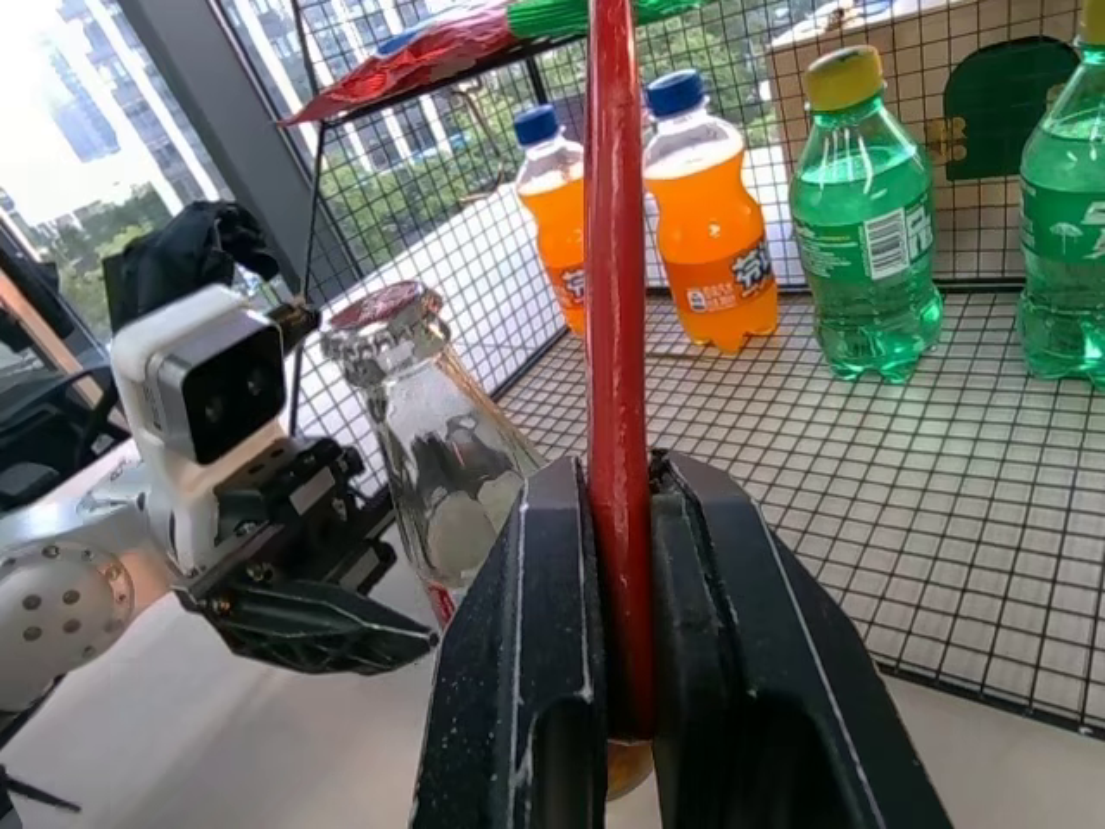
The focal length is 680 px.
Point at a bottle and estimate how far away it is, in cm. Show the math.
Location: (860, 189)
Endpoints: (849, 48), (875, 370)
Apparent size = sqrt((875 - 849)^2 + (370 - 48)^2) = 323 px
True size: about 14.7 cm
Distance = focal length * true size / apparent size = 680 * 14.7 / 323 = 30.9 cm
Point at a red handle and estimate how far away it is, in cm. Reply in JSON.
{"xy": [615, 202], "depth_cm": 7.9}
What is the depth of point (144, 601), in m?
0.27
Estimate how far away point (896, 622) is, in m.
0.23
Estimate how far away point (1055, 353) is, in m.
0.29
